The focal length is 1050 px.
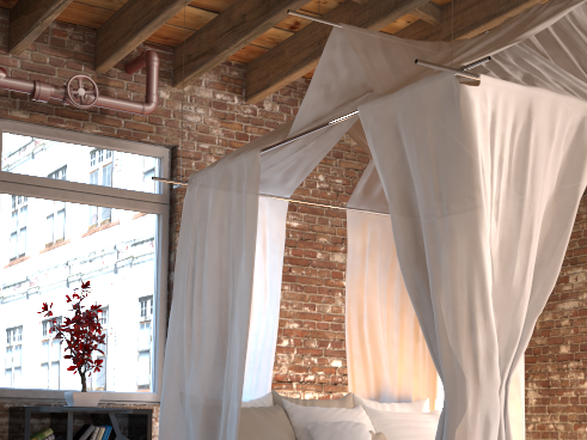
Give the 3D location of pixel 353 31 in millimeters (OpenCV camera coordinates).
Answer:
(276, -880, 5117)

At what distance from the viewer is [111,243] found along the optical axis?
7131 millimetres

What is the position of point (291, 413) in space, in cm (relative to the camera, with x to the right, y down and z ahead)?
(-1, 109, 590)

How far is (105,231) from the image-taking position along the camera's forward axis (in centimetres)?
712

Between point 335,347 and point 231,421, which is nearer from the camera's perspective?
point 231,421

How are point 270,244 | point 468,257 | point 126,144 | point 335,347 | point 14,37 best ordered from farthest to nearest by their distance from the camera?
point 335,347
point 126,144
point 14,37
point 270,244
point 468,257

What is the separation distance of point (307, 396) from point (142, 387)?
1302 millimetres

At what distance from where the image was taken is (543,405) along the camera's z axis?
817 cm

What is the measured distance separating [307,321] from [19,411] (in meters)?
2.37

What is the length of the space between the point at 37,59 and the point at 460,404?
4.16 m

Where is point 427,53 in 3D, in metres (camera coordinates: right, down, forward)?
(0.62, -0.78, 5.09)

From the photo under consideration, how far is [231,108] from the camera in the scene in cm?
773

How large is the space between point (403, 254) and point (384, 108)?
0.63 metres

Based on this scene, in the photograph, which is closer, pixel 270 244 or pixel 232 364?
pixel 232 364

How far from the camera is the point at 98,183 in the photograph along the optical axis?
23.5 ft

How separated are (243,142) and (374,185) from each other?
62.8 inches

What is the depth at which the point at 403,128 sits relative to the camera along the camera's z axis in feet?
14.4

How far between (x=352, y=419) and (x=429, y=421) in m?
0.61

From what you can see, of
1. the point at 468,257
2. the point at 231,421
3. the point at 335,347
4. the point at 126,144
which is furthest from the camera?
the point at 335,347

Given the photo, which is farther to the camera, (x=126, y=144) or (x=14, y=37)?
(x=126, y=144)

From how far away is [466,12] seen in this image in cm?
677

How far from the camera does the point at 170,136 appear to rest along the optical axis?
7413mm

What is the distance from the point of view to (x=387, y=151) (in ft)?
14.6
